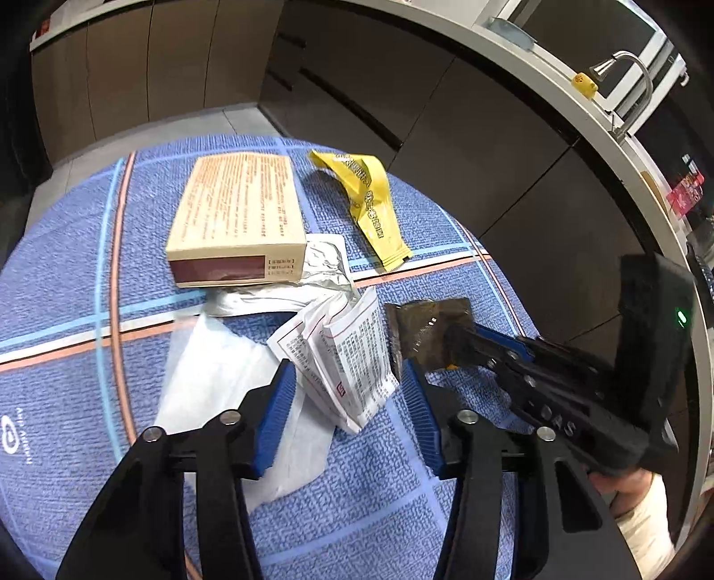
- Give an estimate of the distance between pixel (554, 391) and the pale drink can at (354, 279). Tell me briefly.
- No pale drink can in view, so I can't say.
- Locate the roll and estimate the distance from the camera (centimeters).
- This photo doesn't show any roll.
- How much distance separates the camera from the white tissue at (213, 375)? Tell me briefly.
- The white tissue at (213, 375) sits about 12.7 cm away.
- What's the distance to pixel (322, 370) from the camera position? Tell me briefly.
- Estimated at 12.2 cm.
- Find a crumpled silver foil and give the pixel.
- (321, 263)
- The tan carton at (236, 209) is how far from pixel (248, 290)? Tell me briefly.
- 4.7 cm or so.
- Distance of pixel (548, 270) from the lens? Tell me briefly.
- Pixel (548, 270) sits about 49.0 cm away.
